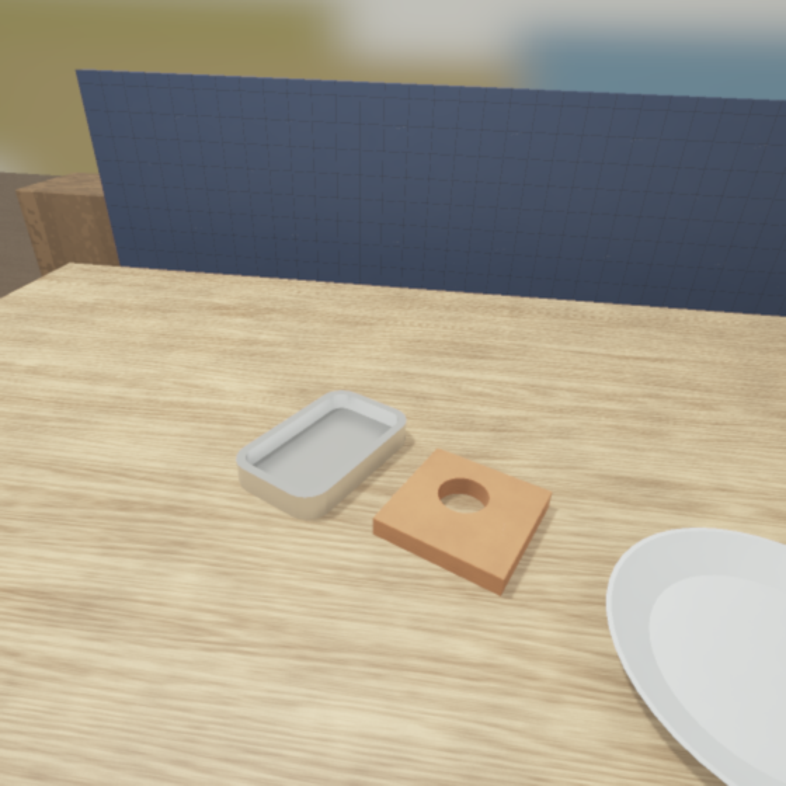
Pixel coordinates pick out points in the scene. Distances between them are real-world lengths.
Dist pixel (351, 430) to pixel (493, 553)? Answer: approximately 165 mm
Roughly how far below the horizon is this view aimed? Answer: approximately 31°
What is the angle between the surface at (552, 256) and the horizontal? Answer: approximately 90°
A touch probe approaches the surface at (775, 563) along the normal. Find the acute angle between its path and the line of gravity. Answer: approximately 31°
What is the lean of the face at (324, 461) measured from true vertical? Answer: approximately 90°
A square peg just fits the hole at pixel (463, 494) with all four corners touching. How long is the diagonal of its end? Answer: approximately 35 mm
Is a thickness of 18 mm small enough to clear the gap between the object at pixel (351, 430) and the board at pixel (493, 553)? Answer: yes
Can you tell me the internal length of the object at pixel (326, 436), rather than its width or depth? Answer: approximately 114 mm
